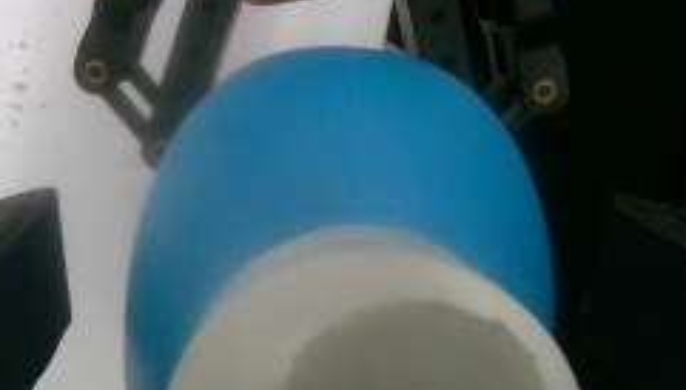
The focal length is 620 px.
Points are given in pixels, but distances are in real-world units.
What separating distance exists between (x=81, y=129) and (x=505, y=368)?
0.986 ft

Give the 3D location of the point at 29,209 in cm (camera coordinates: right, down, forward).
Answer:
(-5.9, 0.3, 10.9)

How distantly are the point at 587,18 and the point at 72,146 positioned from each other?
35.5 centimetres

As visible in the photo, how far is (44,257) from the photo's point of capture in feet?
0.37

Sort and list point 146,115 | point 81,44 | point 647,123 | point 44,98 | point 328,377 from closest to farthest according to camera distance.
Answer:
1. point 328,377
2. point 81,44
3. point 146,115
4. point 44,98
5. point 647,123

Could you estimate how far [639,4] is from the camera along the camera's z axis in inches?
17.47

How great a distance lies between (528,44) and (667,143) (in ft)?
1.18

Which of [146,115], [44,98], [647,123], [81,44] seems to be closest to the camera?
[81,44]

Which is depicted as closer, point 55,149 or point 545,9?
point 545,9

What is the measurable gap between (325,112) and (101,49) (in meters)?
0.07

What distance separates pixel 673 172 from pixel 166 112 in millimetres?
389

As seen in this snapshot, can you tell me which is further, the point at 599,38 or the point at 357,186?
the point at 599,38

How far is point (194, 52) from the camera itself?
0.383 ft

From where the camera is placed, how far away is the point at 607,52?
0.45m

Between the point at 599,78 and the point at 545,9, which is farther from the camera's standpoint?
the point at 599,78

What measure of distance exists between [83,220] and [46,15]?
110 millimetres

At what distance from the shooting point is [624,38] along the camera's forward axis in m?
0.44

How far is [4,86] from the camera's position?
30.3 cm

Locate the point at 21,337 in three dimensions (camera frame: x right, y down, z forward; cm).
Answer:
(-5.7, 2.5, 10.4)

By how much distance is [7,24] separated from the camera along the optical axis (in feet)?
0.99

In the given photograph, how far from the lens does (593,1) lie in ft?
1.47

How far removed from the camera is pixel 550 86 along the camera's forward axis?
125 mm

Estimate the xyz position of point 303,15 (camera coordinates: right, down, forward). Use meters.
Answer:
(-0.022, -0.097, 0.333)
